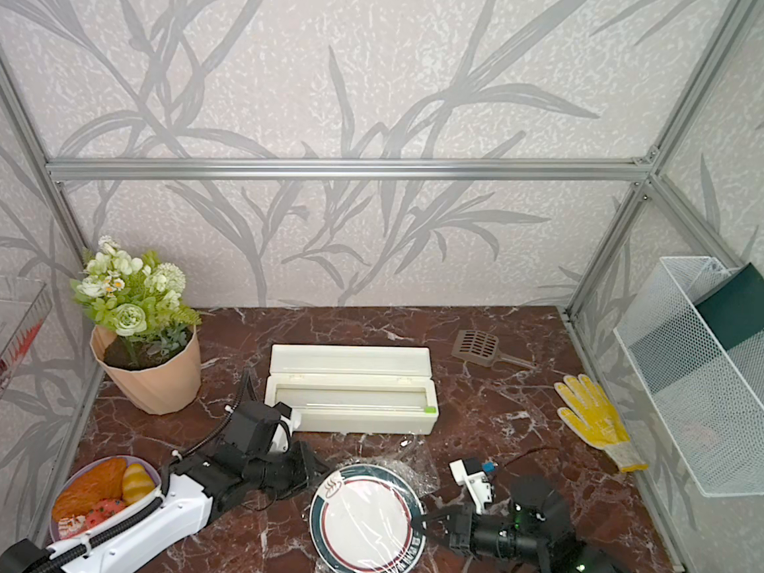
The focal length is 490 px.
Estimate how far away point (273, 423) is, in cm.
67.1
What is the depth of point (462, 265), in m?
1.181
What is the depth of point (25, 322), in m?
0.723
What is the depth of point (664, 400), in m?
0.812
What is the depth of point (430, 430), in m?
0.997
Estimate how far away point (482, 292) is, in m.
1.247
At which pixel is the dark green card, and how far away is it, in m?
(741, 305), 0.742 m
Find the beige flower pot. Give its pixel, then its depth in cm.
(170, 386), 91.7 cm
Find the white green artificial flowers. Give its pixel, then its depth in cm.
(133, 301), 85.6 cm
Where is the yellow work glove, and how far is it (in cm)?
(594, 419), 102.4 cm
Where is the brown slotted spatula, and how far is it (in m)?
(481, 348), 1.122 m
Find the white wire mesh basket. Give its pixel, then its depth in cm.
(760, 421), 61.3 cm
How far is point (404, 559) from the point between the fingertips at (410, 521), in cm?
5.7
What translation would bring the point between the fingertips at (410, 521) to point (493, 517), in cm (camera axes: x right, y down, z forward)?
10.7, -2.7, -6.2
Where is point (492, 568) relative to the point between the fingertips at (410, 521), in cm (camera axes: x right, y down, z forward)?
15.5, 11.0, 8.2
